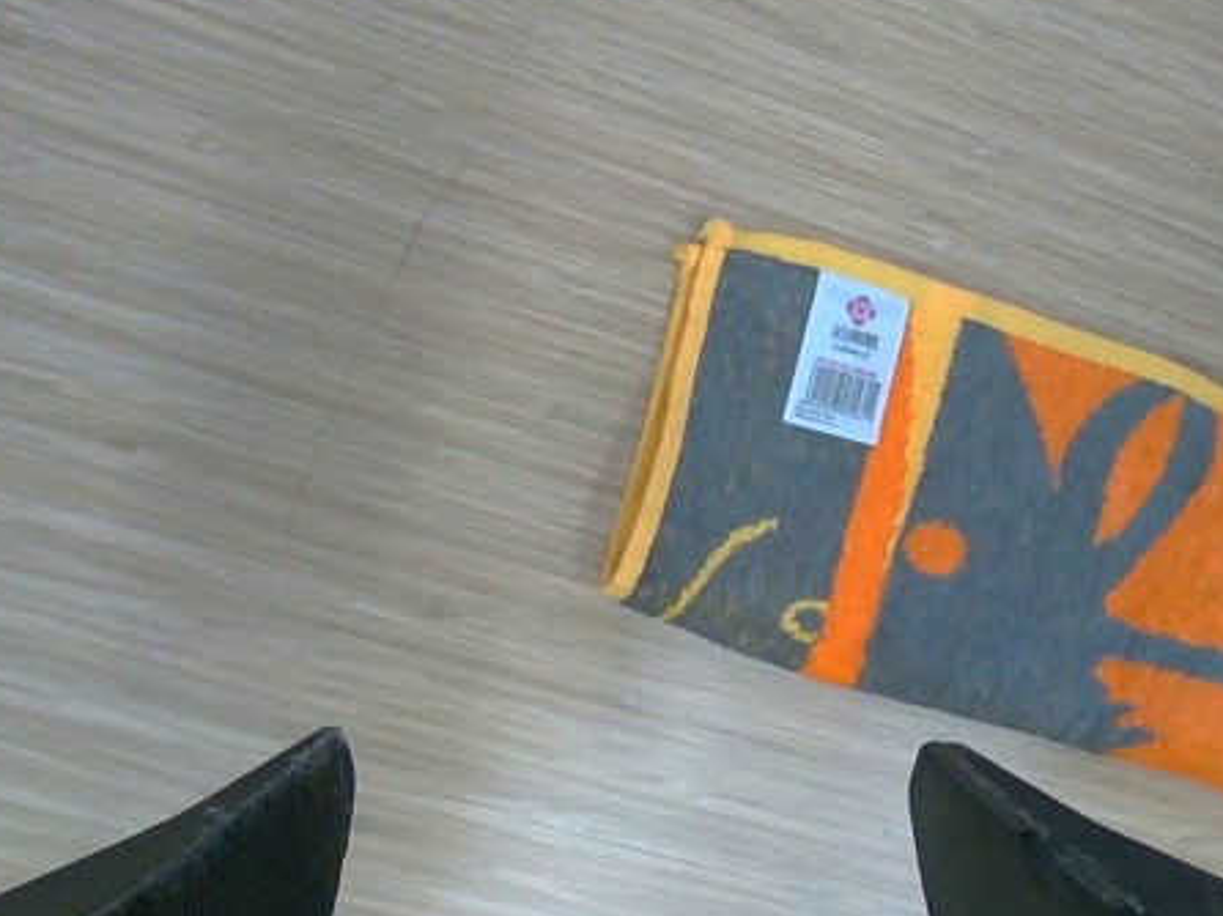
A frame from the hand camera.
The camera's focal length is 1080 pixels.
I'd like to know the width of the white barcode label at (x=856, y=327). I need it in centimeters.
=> ~3.0 cm.
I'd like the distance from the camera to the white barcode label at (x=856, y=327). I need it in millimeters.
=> ~333 mm.
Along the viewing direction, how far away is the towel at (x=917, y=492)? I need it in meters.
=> ~0.339 m.
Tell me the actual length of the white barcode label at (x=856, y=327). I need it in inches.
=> ~1.9 in.
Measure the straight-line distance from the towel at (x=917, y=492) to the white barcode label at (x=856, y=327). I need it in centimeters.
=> ~5.4 cm.
